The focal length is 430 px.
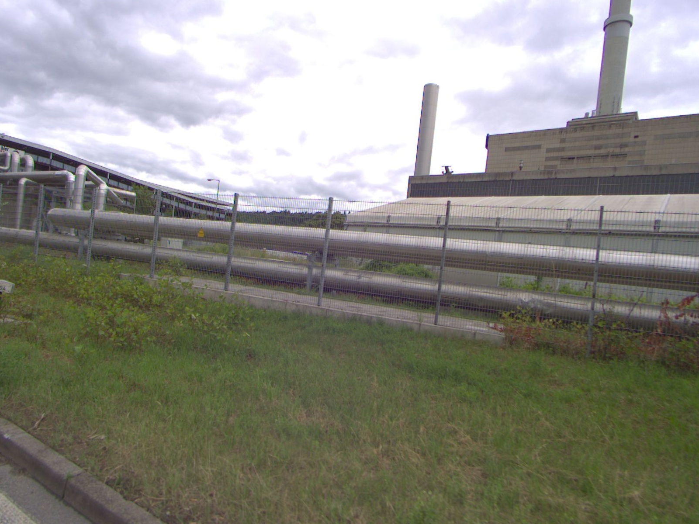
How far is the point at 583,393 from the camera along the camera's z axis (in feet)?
18.4

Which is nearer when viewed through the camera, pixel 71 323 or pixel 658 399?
pixel 658 399

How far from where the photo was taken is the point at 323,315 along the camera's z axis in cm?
900

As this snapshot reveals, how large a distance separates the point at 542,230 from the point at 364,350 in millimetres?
22428

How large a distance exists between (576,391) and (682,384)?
1.64 m

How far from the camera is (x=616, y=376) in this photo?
20.8ft

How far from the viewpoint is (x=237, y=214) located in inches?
404

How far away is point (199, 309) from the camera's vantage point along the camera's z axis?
777cm

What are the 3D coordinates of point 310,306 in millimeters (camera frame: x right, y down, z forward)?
(-846, 921, 9233)

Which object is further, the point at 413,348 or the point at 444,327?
the point at 444,327

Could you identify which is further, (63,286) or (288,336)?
(63,286)

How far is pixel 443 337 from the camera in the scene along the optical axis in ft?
26.4

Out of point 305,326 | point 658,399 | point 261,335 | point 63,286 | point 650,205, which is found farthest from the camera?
point 650,205

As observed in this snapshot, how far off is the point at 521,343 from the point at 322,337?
11.4ft

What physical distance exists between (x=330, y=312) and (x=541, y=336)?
4.02 meters

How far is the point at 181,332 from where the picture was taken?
6.47m

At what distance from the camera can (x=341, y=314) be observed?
893cm

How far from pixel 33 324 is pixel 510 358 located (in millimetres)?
7104

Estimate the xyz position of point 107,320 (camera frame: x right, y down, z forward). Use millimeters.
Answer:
(-3686, 852, 6362)

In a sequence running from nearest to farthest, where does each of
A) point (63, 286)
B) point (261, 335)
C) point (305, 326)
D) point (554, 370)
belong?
point (554, 370), point (261, 335), point (305, 326), point (63, 286)

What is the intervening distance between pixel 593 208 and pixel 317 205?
25.0 m

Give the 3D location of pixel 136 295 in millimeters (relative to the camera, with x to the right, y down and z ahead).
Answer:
(-4213, 647, 8338)

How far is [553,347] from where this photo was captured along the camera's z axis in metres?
7.48
